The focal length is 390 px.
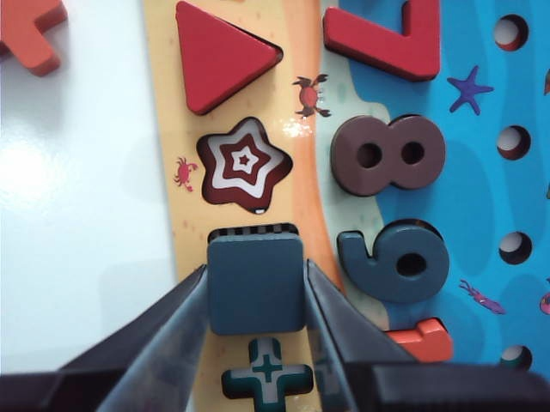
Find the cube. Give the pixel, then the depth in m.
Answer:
[256, 284], 0.110 m

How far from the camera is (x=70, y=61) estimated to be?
141 mm

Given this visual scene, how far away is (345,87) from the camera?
14.2 centimetres

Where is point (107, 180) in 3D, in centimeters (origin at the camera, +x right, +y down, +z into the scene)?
(-6.4, -0.9, 14.6)

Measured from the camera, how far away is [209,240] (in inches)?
5.85

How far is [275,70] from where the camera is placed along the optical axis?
0.465ft

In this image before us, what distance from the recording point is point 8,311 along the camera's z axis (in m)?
0.141

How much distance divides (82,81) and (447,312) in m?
0.163

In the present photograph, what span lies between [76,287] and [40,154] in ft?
0.163

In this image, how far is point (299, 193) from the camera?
0.481ft

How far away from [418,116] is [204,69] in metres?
0.076

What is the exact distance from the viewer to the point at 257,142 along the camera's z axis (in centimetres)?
14.7

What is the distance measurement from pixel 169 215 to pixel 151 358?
0.085 m

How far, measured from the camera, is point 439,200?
149 mm

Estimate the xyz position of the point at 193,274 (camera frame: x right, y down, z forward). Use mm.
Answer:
(-24, 19, 108)
